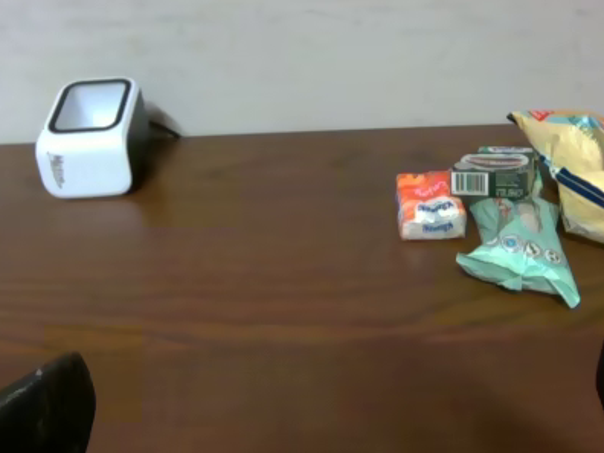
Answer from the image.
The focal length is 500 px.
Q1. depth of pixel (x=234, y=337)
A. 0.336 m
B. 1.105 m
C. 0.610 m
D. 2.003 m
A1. A.

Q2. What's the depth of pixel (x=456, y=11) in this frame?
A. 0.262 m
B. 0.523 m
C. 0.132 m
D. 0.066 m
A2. B.

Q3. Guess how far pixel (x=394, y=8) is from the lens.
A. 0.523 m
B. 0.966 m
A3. A.

